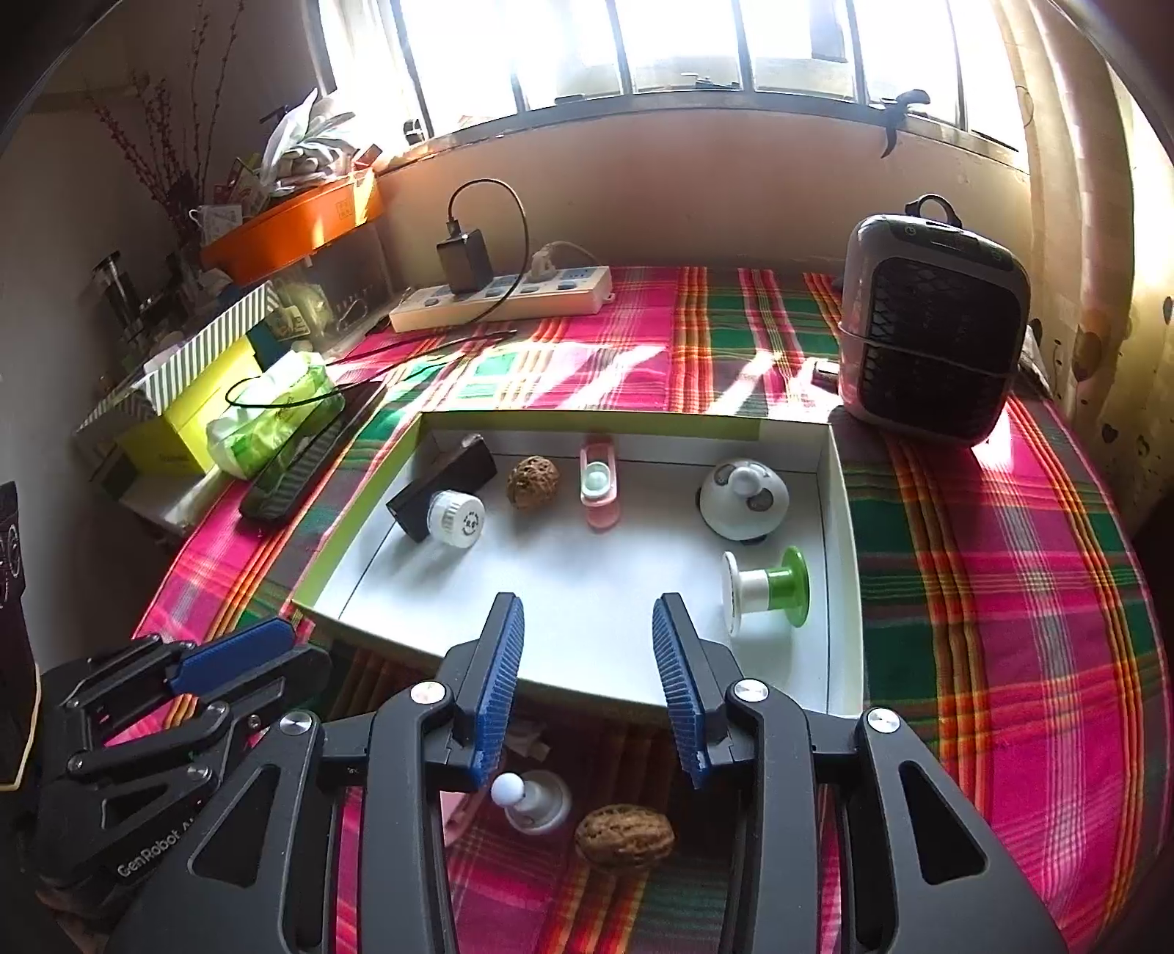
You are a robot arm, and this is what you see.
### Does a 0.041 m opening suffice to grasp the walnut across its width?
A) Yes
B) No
A

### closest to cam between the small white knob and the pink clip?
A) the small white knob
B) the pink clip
A

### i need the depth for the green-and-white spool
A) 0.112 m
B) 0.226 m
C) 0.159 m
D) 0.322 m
C

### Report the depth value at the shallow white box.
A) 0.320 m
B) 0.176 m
B

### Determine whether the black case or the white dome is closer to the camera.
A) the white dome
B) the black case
A

